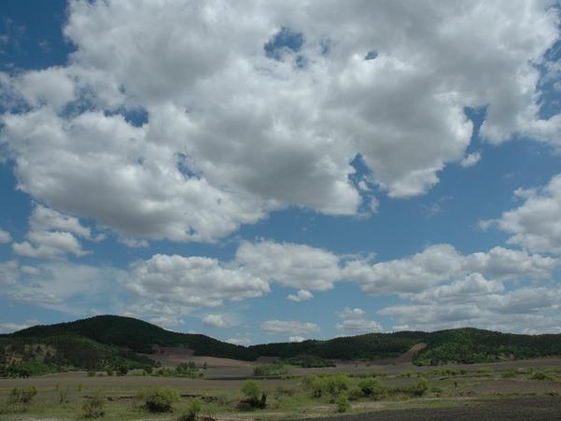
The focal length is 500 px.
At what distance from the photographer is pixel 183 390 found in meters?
71.1

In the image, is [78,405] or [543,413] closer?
[543,413]

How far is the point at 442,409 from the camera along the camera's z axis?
40.9m

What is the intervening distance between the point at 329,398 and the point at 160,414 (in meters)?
19.8

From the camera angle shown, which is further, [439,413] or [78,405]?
[78,405]

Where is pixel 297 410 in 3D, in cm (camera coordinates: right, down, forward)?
(147, 1760, 4335)

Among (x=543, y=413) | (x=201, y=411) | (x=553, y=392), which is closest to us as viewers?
(x=543, y=413)

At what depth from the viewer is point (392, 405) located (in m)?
45.7

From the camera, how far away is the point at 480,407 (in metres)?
41.1

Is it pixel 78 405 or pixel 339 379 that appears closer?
pixel 78 405

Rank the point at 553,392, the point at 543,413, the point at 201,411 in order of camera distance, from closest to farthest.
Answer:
the point at 543,413
the point at 201,411
the point at 553,392

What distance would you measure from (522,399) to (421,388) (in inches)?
456

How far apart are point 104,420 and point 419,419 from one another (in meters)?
23.0

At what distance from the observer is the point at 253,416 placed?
39.0m

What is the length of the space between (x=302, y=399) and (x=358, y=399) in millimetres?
6048

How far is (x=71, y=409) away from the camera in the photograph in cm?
4324

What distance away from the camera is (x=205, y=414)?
39.8 metres

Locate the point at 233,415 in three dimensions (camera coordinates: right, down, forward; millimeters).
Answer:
(-3783, 16771, 40185)

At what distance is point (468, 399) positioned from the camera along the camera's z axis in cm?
4871

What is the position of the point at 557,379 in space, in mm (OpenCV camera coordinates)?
(38855, 23908, 69658)

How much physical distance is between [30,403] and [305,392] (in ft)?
101

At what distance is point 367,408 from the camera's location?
4425 cm

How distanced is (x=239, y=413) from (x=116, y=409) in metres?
11.3
